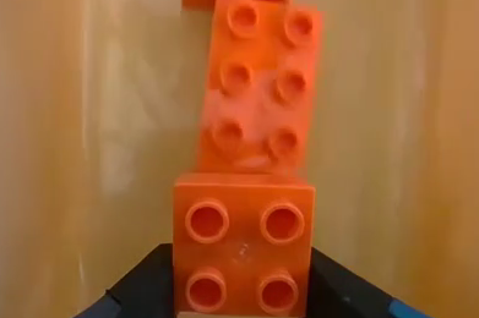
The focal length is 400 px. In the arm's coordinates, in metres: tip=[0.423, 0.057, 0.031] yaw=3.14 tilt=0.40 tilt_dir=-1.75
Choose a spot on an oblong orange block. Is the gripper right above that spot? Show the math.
Oblong orange block: pixel (259, 85)
Going straight down, the gripper lands at: (239, 265)
Gap right in the picture ≈ 0.004 m
Gap up in the picture ≈ 0.048 m
Picture right, in the arm's axes = (cos(yaw), sin(yaw)) = (cos(3.14), sin(3.14)) = (-1.000, 0.002)
Picture up, in the arm's axes = (-sin(yaw), cos(yaw)) = (-0.002, -1.000)
Move = gap right × picture right + gap up × picture up = 0.004 × (-1.000, 0.002) + 0.048 × (-0.002, -1.000) = (-0.004, -0.048) m
New position = tip + move = (0.423, 0.057) + (-0.004, -0.048) = (0.419, 0.009) m
Distance to move = √((-0.004)² + (-0.048)²) = 0.048 m
Lined up (within 0.02 m)? 0.048 ≥ 0.02, so no
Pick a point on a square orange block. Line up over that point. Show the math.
Square orange block: pixel (245, 246)
Going straight down, the gripper lands at: (239, 265)
Gap right in the picture ≈ -0.002 m
Gap up in the picture ≈ 0.007 m
Picture right, in the arm's axes = (cos(yaw), sin(yaw)) = (cos(3.14), sin(3.14)) = (-1.000, 0.002)
Picture up, in the arm's axes = (-sin(yaw), cos(yaw)) = (-0.002, -1.000)
Move = gap right × picture right + gap up × picture up = -0.002 × (-1.000, 0.002) + 0.007 × (-0.002, -1.000) = (0.002, -0.007) m
New position = tip + move = (0.423, 0.057) + (0.002, -0.007) = (0.425, 0.050) m
Distance to move = √(0.002² + (-0.007)²) = 0.007 m
Lined up before moving (within 0.02 m)? 0.007 < 0.02, so yes
